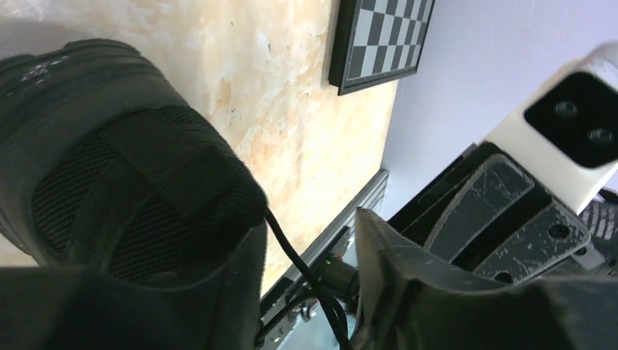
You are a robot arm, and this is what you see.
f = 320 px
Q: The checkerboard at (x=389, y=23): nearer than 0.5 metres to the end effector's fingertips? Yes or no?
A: Yes.
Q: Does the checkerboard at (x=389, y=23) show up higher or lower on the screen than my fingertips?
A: Higher.
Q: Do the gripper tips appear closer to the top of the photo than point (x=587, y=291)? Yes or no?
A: Yes.
